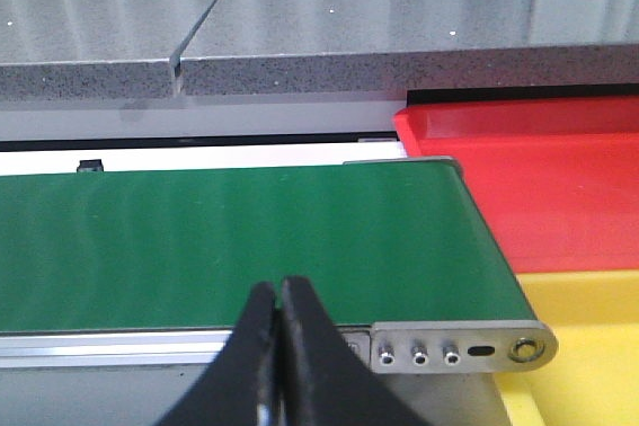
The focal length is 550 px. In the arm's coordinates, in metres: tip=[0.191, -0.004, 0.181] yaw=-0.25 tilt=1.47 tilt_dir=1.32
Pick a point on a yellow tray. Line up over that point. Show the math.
Yellow tray: at (573, 407)
Where the gripper would land: below the image
Gap right in the image ≈ 0.143 m
Gap up in the image ≈ 0.113 m
Image right, in the arm's axes = (cos(yaw), sin(yaw)) = (cos(-0.25), sin(-0.25)) = (0.969, -0.247)
Image up, in the arm's axes = (-sin(yaw), cos(yaw)) = (0.247, 0.969)
Move = gap right × image right + gap up × image up = 0.143 × (0.969, -0.247) + 0.113 × (0.247, 0.969) = (0.166, 0.074) m
Goal = tip + move = (0.191, -0.004) + (0.166, 0.074) = (0.357, 0.070) m
Length of the move = √(0.166² + 0.074²) = 0.182 m
Lined up before the move (within 0.02 m)? 0.182 ≥ 0.02, so no
